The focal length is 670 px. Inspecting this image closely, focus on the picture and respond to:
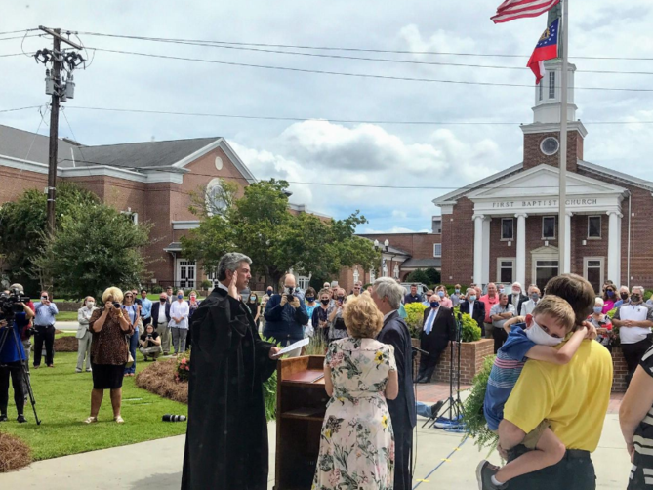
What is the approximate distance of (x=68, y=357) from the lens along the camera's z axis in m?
17.9

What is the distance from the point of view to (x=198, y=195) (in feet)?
190

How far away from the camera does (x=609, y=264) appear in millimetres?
42221

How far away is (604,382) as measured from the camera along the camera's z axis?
3316mm

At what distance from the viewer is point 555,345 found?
3.21m

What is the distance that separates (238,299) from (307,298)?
9246mm

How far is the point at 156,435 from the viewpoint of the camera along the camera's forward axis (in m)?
8.39

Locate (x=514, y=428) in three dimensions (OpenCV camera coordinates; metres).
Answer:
(0.91, 0.88, 3.16)

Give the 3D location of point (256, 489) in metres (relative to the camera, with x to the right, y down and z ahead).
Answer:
(-0.55, 1.94, 5.33)

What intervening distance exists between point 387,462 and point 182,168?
54319 millimetres

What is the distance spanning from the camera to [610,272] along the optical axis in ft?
138

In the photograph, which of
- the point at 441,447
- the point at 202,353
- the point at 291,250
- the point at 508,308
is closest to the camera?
the point at 202,353

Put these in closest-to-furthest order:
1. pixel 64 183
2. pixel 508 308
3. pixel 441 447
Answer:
pixel 441 447 < pixel 508 308 < pixel 64 183

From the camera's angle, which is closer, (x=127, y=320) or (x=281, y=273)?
(x=127, y=320)

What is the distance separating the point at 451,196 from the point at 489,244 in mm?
4399

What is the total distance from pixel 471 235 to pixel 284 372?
141 feet

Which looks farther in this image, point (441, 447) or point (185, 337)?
point (185, 337)

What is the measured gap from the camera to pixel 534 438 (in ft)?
10.5

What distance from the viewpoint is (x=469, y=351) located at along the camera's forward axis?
41.4ft

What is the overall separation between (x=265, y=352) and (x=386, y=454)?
1409 millimetres

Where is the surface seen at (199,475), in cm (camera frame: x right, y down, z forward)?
(-97, 177, 517)

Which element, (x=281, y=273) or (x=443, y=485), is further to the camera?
(x=281, y=273)

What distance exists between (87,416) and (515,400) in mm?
8062
